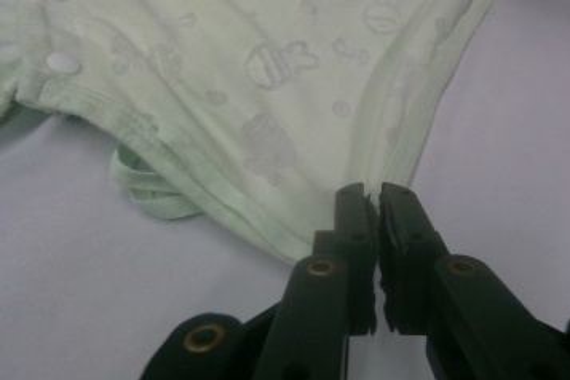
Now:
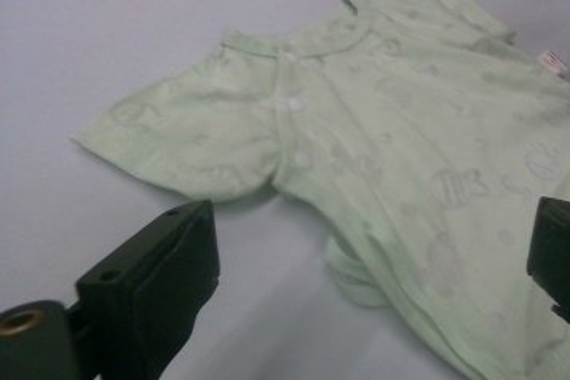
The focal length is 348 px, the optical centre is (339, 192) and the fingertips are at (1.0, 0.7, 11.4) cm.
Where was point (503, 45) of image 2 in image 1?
out of view
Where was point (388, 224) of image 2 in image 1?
[187, 120]
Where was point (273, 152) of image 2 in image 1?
[16, 59]
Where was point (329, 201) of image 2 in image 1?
[105, 109]
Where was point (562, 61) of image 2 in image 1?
out of view
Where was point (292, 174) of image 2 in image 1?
[48, 83]
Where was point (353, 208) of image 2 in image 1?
[141, 110]
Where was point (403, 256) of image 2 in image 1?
[209, 151]
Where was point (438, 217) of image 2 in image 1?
[256, 101]
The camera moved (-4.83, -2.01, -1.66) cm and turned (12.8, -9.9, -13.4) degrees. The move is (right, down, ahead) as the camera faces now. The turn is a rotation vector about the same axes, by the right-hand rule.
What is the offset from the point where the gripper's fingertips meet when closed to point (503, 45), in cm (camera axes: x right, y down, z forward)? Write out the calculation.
In image 1: out of view, so can't triangulate
Estimated depth ≈ 23.8 cm
Right of the camera ≈ 11.4 cm
Down from the camera ≈ -10.1 cm
Offset = (right, down, depth) − fingertips = (11.4, -10.1, 23.8) − (1.0, 0.7, 11.4) = (10.4, -10.8, 12.4) cm
If I closed now, would that point be between the fingertips? no
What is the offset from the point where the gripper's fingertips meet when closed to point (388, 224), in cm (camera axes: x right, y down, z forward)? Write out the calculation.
In image 1: (187, 120)
Lens distortion: small
Corrected for the turn = (187, 120) rotated by (-12.8, 9.9, 13.4) degrees = (267, 176)
Disparity in x = 267 − 388 = -121 px
Pixels from centre = 267 − 339 = -72 px
Depth = (focal length × move right − pixels from centre × move ahead) ÷ disparity = (348 × (-4.83) − (-72) × (-1.66)) ÷ (-121) = (-1680.84 − 119.52) ÷ (-121) = -1800.36 ÷ (-121) = 14.9 cm
Right of the camera = (x − centre x) × depth ÷ focal length = (388 − 339) × 14.9 ÷ 348 = 2.1 cm
Down from the camera = (y − centre y) × depth ÷ focal length = (224 − 192) × 14.9 ÷ 348 = 1.4 cm
Offset = (right, down, depth) − fingertips = (2.1, 1.4, 14.9) − (1.0, 0.7, 11.4) = (1.1, 0.7, 3.5) cm
If I closed now, would that point be between the fingertips? no
